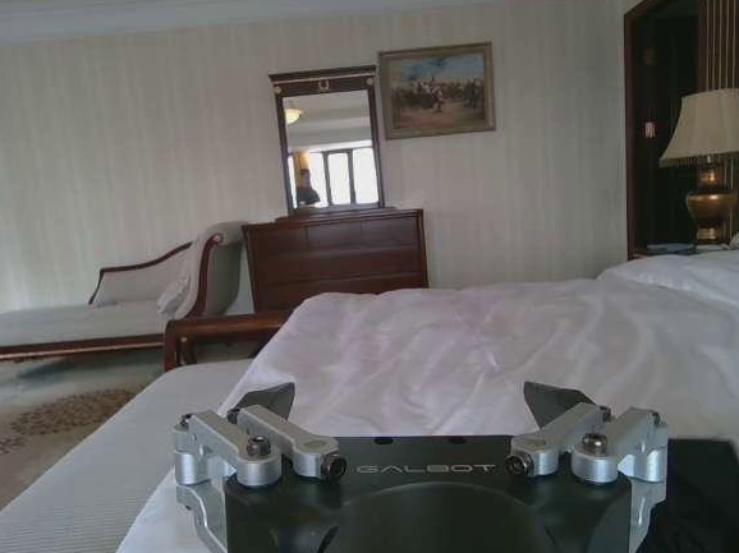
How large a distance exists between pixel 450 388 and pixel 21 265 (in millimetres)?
3998

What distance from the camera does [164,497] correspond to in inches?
21.54

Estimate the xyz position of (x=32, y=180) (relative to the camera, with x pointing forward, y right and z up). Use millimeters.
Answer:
(3681, -2433, 693)

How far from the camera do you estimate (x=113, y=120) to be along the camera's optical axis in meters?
3.622

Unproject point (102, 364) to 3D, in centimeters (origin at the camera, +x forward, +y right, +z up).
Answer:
(345.3, -181.0, -60.1)

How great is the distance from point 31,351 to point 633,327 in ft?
10.901

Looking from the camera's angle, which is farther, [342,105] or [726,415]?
[342,105]

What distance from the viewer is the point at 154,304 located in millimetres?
3425

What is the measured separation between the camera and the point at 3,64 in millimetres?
3568

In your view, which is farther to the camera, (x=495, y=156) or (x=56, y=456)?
(x=495, y=156)

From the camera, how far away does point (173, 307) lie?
123.24 inches

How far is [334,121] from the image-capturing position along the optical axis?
3.593 metres

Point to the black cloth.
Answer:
(726, 502)

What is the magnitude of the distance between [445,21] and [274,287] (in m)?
2.216

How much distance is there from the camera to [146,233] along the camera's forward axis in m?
3.733

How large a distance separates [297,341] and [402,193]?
265.3cm

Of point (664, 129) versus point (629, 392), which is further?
point (664, 129)

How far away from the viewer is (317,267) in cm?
328.6
